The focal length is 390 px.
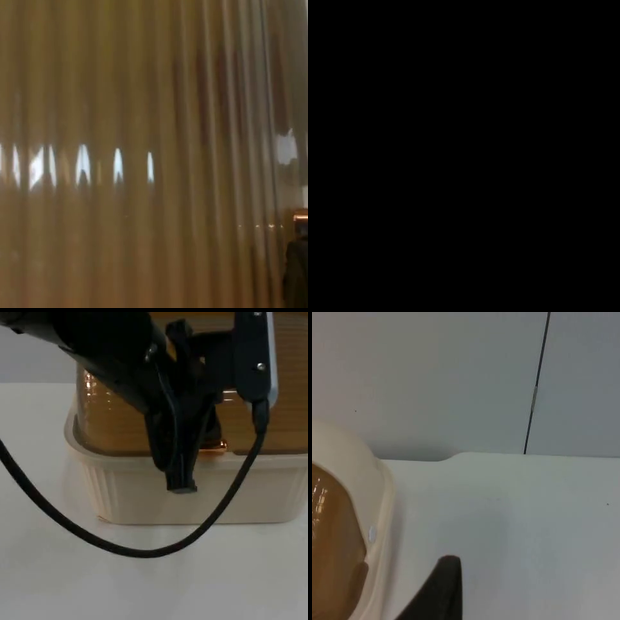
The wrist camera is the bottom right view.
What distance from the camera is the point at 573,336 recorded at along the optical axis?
53.2cm

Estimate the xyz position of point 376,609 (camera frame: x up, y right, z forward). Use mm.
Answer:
(-161, -100, 440)

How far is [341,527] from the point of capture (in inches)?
13.86

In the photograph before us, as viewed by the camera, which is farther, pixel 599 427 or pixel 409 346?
pixel 599 427

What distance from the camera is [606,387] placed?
23.39 inches

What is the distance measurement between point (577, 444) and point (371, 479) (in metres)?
0.414

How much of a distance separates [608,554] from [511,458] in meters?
0.243

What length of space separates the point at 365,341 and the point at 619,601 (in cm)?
48.9

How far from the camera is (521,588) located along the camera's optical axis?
0.521 m

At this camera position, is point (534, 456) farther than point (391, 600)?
Yes

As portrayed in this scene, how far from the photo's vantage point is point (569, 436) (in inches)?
26.67

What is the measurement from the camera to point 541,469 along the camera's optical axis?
0.693m

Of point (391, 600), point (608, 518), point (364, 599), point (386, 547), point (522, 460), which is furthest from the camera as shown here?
point (522, 460)

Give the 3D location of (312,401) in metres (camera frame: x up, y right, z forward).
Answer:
(0.102, -0.244, 0.638)

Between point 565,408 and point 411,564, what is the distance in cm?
34.1

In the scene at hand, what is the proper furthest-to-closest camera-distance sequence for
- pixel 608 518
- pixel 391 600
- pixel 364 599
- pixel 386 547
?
pixel 608 518 → pixel 391 600 → pixel 386 547 → pixel 364 599

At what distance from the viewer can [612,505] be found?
2.072 feet

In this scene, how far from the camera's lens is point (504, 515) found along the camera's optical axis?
0.613m

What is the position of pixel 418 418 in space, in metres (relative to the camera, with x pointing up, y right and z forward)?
(0.080, -0.078, 0.657)

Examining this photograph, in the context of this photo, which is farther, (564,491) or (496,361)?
(564,491)

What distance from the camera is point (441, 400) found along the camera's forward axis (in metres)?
0.625

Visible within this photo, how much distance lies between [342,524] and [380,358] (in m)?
0.299

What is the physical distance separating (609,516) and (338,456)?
438mm
